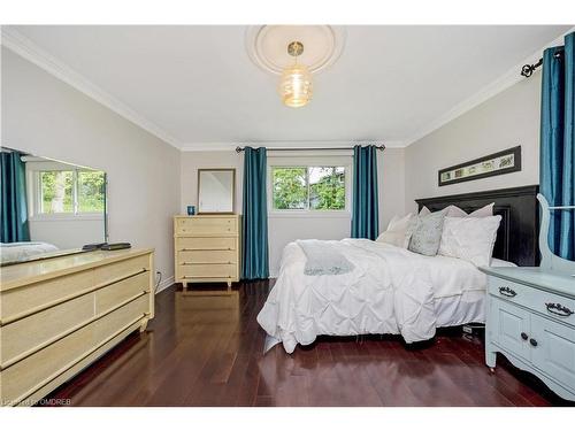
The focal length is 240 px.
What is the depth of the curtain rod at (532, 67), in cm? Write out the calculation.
Edges: (519, 72), (564, 50)
Real span ≈ 38.5 cm
Span in pixels = √((564 - 519)² + (72 - 50)²) = 50 px
Depth = focal length · real span / span in pixels = 240 · 38.5 / 50 = 184.8 cm
